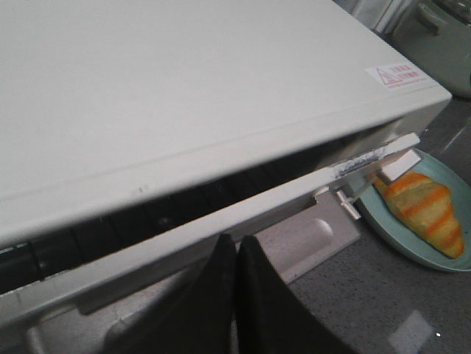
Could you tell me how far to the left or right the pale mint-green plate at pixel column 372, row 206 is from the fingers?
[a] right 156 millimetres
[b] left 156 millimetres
[a] right 156 millimetres
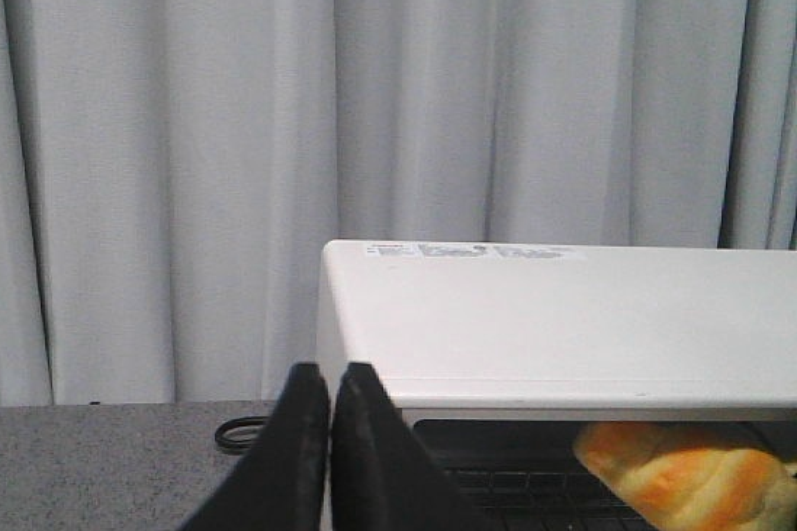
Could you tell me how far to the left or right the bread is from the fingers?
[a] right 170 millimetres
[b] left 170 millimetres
[a] right 170 millimetres
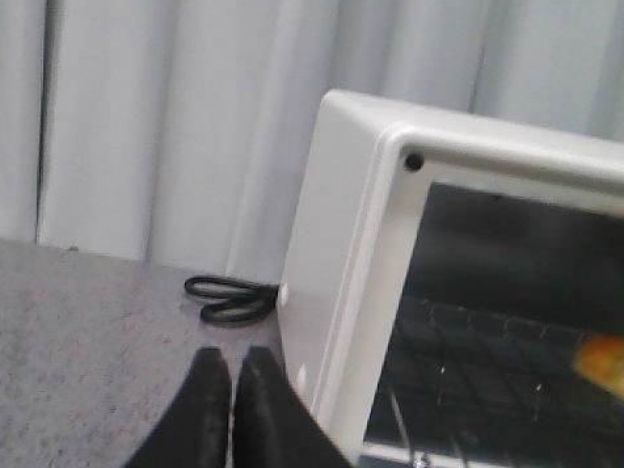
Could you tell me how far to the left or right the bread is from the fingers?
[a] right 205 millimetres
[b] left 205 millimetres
[a] right 205 millimetres
